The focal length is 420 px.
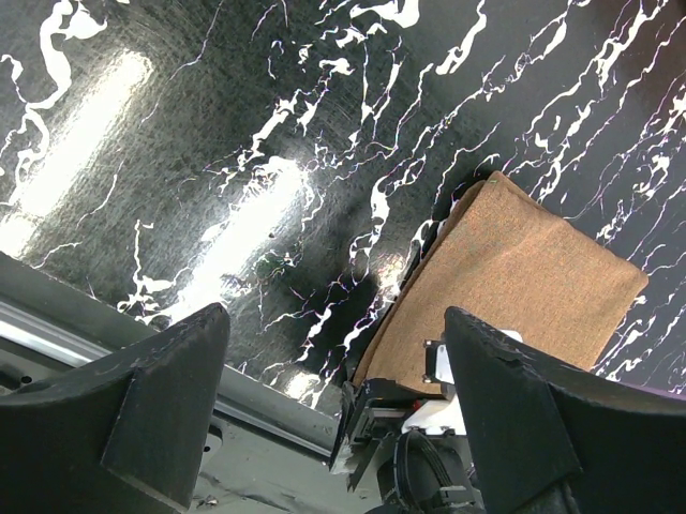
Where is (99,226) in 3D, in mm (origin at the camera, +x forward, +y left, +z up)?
(269, 159, 22)

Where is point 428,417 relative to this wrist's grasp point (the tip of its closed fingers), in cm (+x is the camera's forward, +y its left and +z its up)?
(10.0, -5.2, -7.4)

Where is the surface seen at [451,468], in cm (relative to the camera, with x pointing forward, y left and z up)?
(24.7, -6.4, -12.4)

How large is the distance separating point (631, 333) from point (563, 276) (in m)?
0.167

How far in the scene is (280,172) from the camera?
11.53 inches

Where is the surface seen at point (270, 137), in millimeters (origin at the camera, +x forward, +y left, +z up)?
(283, 50, 84)

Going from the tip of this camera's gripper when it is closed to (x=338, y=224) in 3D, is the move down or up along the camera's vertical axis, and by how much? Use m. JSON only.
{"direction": "up", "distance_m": 0.047}

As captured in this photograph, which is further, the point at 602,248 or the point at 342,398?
the point at 602,248

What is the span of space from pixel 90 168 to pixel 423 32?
0.781 feet

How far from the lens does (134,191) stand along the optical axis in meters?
0.268

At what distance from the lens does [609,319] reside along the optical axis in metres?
0.417

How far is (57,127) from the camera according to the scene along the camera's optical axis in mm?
244

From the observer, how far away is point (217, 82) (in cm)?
26.1

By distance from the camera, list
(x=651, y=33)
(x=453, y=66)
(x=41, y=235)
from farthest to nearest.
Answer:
1. (x=651, y=33)
2. (x=453, y=66)
3. (x=41, y=235)

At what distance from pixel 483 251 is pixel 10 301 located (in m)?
0.345

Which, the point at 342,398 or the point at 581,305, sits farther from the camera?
the point at 581,305

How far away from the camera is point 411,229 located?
34.0 centimetres

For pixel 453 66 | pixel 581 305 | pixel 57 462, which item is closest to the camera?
pixel 57 462

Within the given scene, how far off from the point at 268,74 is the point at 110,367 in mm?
232

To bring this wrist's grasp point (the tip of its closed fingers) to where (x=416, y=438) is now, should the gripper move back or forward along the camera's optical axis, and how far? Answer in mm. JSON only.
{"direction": "forward", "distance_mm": 102}

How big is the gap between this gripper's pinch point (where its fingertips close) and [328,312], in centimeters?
19.6

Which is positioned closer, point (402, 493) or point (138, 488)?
point (138, 488)

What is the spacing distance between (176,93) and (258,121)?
0.172 feet

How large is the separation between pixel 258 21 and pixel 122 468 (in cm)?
26.0

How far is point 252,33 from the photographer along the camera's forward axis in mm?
258

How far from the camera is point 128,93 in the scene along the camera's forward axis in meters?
0.249

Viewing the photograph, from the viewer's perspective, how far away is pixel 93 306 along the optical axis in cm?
28.5
